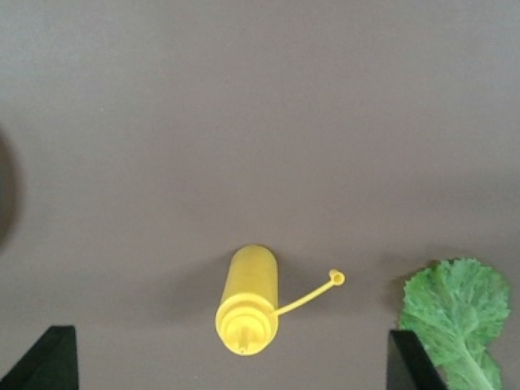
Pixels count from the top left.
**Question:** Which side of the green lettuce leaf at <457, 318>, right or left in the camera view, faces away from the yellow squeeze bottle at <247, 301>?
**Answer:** Right

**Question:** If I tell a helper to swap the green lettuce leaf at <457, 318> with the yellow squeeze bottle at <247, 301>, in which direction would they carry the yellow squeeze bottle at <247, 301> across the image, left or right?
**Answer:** Right

